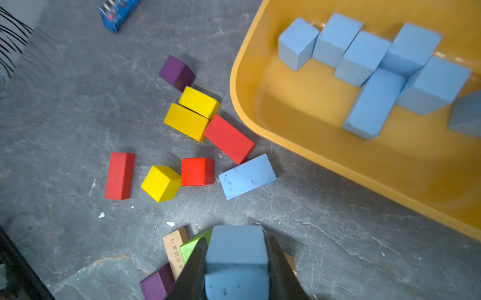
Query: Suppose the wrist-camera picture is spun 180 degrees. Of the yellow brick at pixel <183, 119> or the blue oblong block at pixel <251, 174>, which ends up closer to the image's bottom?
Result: The yellow brick.
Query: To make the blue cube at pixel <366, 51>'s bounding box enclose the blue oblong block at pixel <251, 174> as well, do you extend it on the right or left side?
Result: Left.
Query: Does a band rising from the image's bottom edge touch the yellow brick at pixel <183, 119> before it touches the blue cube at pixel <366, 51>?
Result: Yes.
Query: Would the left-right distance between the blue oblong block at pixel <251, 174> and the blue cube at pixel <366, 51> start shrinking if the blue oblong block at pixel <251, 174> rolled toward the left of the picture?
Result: No.
